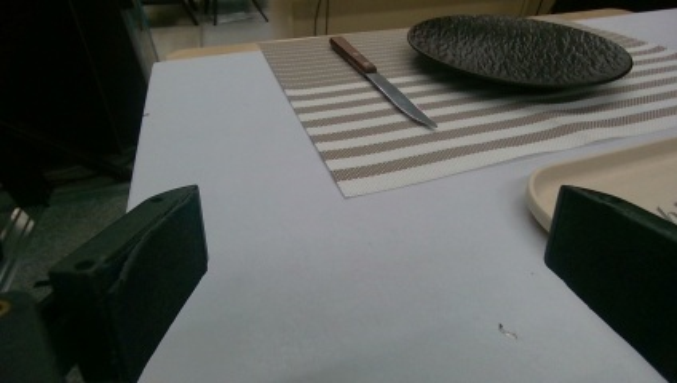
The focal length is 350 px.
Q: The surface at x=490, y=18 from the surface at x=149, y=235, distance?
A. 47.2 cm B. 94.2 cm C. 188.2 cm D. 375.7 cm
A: A
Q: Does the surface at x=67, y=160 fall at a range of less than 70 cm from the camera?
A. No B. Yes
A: A
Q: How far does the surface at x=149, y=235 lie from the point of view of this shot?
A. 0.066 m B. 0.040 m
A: A
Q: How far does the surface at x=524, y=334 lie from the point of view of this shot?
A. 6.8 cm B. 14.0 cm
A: B
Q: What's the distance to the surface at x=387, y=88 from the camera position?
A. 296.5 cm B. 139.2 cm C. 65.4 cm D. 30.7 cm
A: D
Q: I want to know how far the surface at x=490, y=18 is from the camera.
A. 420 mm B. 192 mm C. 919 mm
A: A
